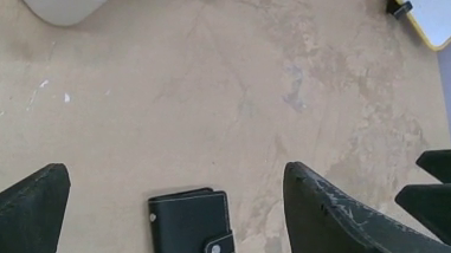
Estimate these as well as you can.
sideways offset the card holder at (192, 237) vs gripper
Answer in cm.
0.2 centimeters right
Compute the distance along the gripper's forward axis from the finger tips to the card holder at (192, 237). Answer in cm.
10.1 centimeters
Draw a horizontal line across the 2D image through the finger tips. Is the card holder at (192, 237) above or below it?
below
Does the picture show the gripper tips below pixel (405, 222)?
no
